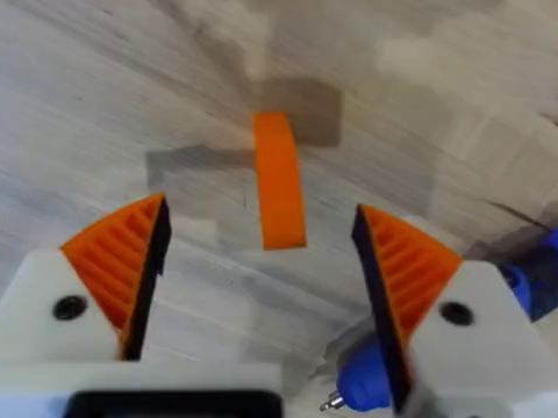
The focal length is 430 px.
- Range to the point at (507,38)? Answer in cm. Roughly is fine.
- ~26 centimetres.
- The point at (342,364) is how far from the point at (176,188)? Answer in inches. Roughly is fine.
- ~8 inches.
